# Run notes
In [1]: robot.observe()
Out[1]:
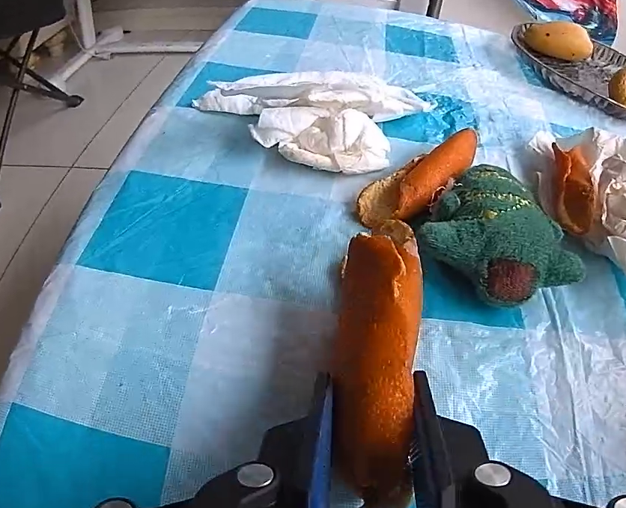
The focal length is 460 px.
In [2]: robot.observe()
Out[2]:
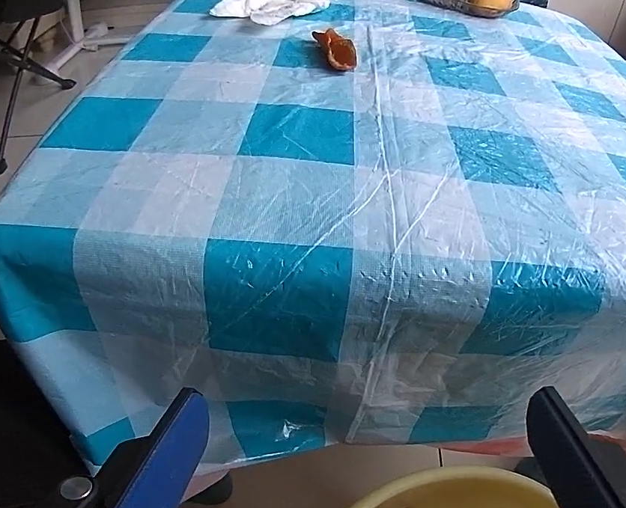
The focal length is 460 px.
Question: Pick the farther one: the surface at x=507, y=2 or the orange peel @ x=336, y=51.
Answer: The surface at x=507, y=2.

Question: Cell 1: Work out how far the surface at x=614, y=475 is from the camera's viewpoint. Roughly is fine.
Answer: About 11 cm.

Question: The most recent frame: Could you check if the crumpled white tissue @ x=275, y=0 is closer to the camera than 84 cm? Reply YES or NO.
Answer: YES.

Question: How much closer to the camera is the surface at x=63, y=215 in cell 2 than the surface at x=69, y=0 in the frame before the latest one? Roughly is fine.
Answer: 92 cm.

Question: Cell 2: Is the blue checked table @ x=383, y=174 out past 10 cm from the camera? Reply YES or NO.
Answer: YES.

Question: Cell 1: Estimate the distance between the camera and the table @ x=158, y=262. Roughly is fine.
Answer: About 16 cm.

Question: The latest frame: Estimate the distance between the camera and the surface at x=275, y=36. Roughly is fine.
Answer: About 33 cm.

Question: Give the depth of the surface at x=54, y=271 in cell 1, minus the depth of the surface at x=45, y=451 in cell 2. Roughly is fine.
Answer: -5 cm.

